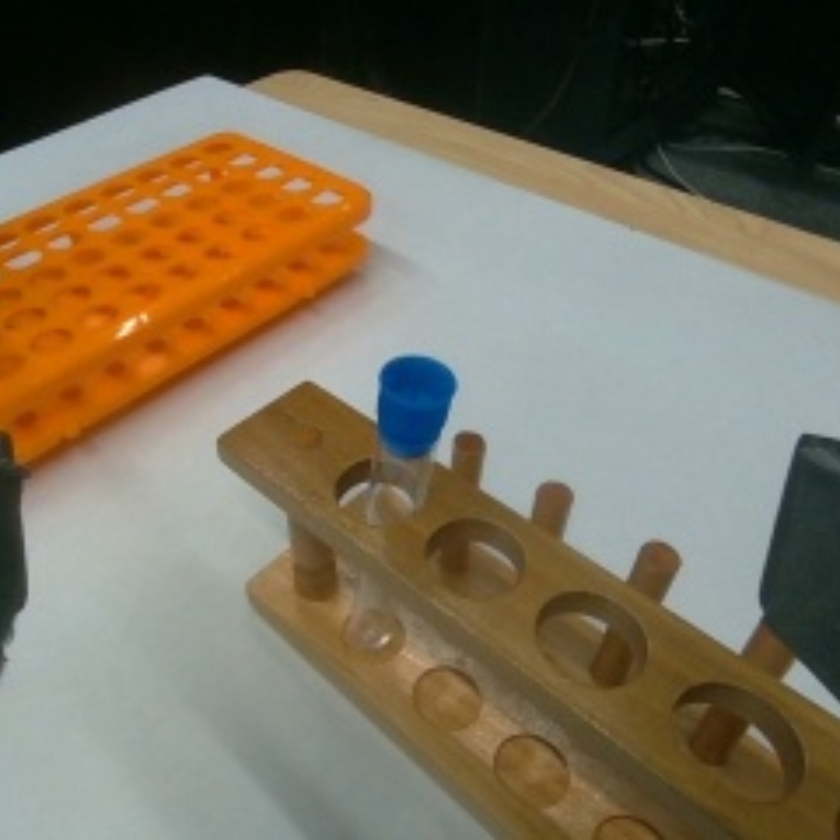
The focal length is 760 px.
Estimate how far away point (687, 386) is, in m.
0.336
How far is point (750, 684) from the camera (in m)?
0.149
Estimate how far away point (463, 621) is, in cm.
16.3
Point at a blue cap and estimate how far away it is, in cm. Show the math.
Position in the image: (421, 383)
Edges: (418, 358), (418, 453)
Size in pixels = 453 − 358 = 95 px
Actual size ≈ 2.0 cm
Distance = focal length × actual size / size in pixels = 760 × 2.0 / 95 = 16.0 cm
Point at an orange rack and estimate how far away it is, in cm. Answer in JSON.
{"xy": [89, 295], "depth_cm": 33.9}
